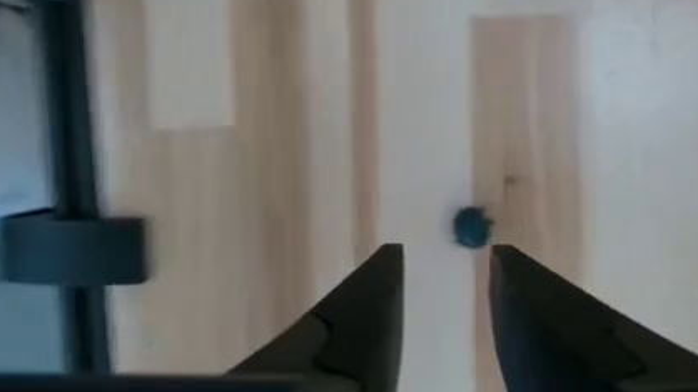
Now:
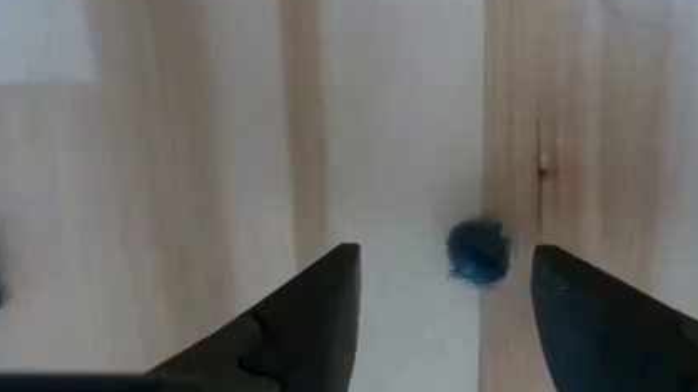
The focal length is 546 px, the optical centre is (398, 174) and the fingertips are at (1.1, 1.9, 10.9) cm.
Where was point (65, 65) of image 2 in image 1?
[217, 118]
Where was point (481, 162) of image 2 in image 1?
[470, 174]
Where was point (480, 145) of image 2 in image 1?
[469, 165]
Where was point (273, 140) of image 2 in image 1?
[342, 163]
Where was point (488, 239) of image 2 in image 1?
[476, 219]
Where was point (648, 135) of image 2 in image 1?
[573, 160]
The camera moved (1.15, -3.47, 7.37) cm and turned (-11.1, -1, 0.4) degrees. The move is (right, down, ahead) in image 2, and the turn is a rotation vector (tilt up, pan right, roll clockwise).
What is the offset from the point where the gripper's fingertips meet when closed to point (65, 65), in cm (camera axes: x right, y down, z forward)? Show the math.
Match in image 1: (217, 118)
Lens distortion: small
Corrected for the turn = (217, 118) rotated by (11.1, 1, -0.4) degrees = (220, 9)
Parallax in x = 220 − 65 = 155 px
Pixels from centre = 220 − 398 = -178 px
Depth = (focal length × move right − pixels from centre × move ahead) / parallax = (546 × 1.15 − (-178) × 7.37) / 155 = (627.9 − (-1311.86)) / 155 = 1939.76 / 155 = 12.5 cm
Right of the camera = (x − centre x) × depth / focal length = (65 − 398) × 12.5 / 546 = -7.6 cm
Down from the camera = (y − centre y) × depth / focal length = (65 − 174) × 12.5 / 546 = -2.5 cm
Offset = (right, down, depth) − fingertips = (-7.6, -2.5, 12.5) − (1.1, 1.9, 10.9) = (-8.7, -4.4, 1.6) cm
If I closed now, would that point be between the fingertips? no
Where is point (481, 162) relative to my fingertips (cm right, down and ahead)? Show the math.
Match in image 1: (470, 174)
Lens distortion: small
Corrected for the turn = (470, 174) rotated by (11.1, 1, -0.4) degrees = (481, 66)
Parallax in y = 66 − 162 = -96 px
Pixels from centre = 66 − 174 = -108 px
Depth = (focal length × move down − pixels from centre × move ahead) / parallax = (546 × (-3.47) − (-108) × 7.37) / (-96) = (-1894.62 − (-795.96)) / (-96) = -1098.66 / (-96) = 11.4 cm
Right of the camera = (x − centre x) × depth / focal length = (481 − 398) × 11.4 / 546 = 1.7 cm
Down from the camera = (y − centre y) × depth / focal length = (162 − 174) × 11.4 / 546 = -0.3 cm
Offset = (right, down, depth) − fingertips = (1.7, -0.3, 11.4) − (1.1, 1.9, 10.9) = (0.6, -2.2, 0.5) cm
If I closed now, would that point be between the fingertips? maybe
